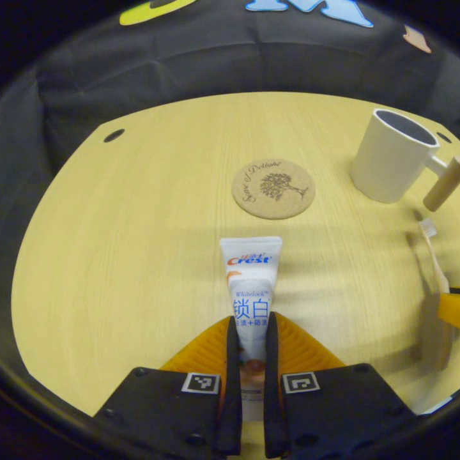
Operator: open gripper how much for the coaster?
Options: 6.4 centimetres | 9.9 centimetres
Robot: 9.9 centimetres
